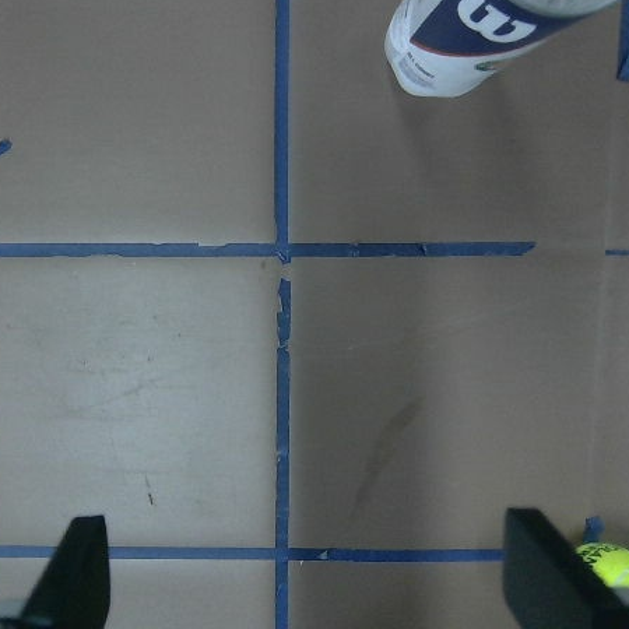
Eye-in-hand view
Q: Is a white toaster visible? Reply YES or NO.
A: NO.
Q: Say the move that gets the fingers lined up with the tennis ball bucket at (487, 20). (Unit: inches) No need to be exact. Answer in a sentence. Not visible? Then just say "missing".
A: Adjust 4 in to the right and 7 in up.
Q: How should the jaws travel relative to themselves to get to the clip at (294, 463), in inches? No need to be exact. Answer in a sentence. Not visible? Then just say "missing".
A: missing
